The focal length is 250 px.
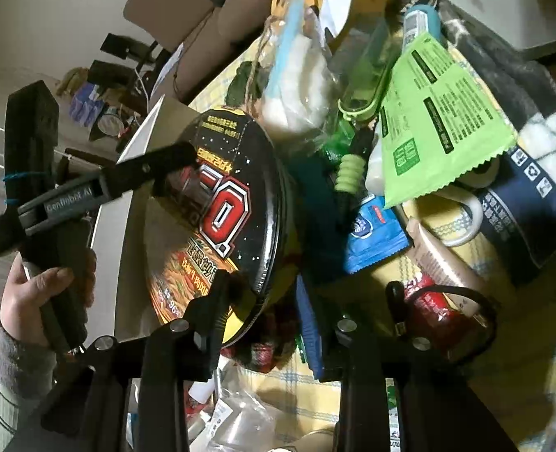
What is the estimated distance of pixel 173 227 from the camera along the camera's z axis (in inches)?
6.79

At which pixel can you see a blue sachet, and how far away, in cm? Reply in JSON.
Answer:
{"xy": [374, 236], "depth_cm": 13.7}

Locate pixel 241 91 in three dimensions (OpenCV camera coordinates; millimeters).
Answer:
(-32, -120, 202)

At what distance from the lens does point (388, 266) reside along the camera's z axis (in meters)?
0.15

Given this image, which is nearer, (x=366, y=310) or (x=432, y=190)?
(x=432, y=190)

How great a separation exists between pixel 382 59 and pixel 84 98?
215.6cm

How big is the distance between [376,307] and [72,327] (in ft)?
0.72

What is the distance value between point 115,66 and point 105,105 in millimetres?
328

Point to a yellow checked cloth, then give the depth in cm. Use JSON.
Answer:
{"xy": [398, 272], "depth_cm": 14.0}

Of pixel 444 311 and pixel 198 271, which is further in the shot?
pixel 198 271

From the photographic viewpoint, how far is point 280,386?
6.81 inches

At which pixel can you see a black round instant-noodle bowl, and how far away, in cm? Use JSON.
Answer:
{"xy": [218, 211], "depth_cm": 14.0}

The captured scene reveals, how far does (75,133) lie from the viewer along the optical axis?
1.47m

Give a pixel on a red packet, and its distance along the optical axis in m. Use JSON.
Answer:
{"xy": [435, 310], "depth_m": 0.114}

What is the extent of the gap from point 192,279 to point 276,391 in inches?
4.60

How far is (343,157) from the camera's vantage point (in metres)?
0.15

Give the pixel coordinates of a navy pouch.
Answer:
(522, 203)

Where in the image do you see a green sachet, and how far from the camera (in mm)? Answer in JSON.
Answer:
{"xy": [439, 121], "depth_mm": 93}

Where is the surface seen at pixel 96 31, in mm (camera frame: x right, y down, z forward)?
(-1286, -1395, 1043)

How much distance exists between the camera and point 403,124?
117 millimetres

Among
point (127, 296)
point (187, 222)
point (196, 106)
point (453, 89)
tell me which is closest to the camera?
point (453, 89)

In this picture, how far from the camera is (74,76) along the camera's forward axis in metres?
1.26

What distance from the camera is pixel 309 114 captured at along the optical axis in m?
0.15
